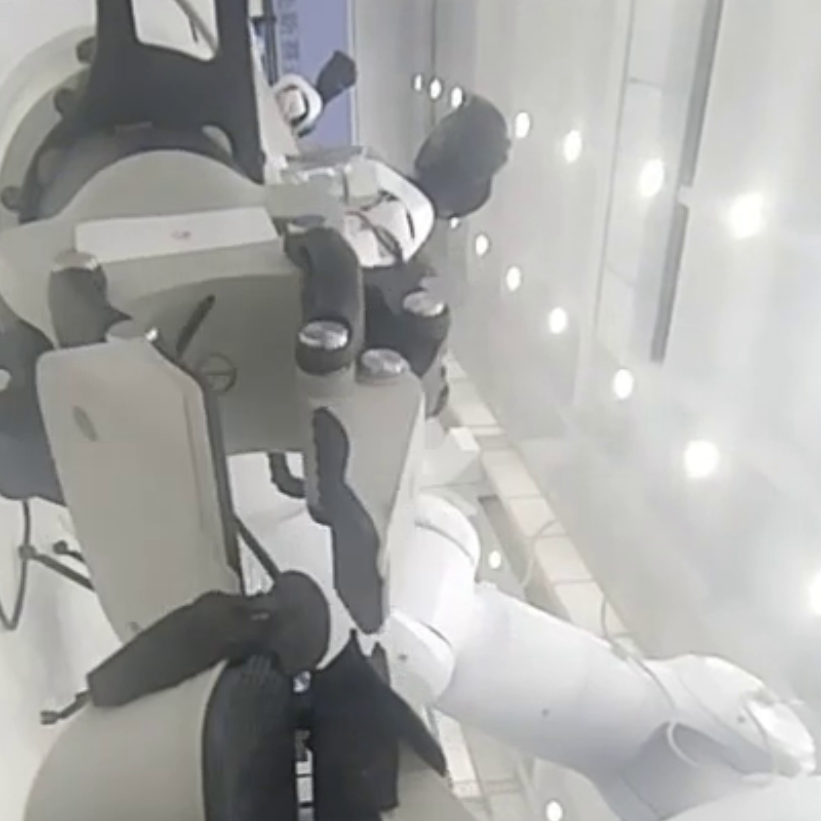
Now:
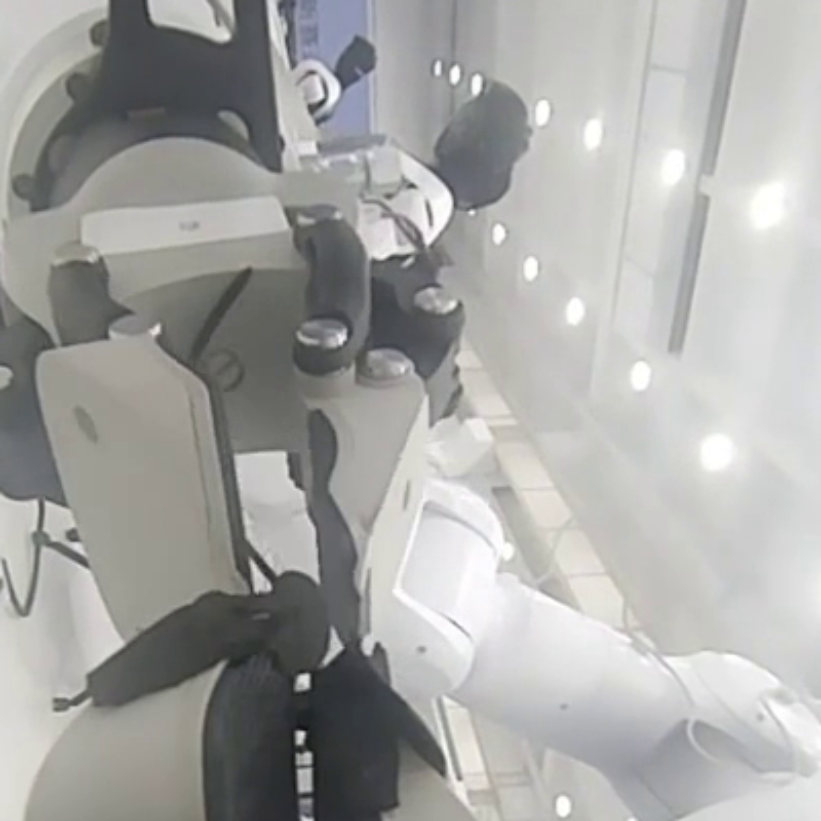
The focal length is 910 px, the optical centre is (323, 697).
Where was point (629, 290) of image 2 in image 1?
[610, 299]
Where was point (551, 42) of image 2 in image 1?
[529, 55]
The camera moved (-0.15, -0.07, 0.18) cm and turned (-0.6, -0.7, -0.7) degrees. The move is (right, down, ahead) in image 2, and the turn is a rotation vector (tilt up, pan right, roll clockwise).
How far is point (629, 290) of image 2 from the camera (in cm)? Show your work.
Same point in image 1: (610, 299)
Lens distortion: small
Without the rotation = (610, 299) rotated by (0.6, 0.7, 0.7) degrees = (629, 290)
Disparity in x = 629 - 629 = 0 px, too small to triangulate
Estimated depth: about 713.8 cm
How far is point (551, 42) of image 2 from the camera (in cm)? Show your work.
Same point in image 1: (529, 55)
Lens distortion: small
Without the rotation = (529, 55) rotated by (0.6, 0.7, 0.7) degrees = (550, 41)
Disparity in x = 550 - 551 = -1 px, too small to triangulate
Estimated depth: about 722.7 cm
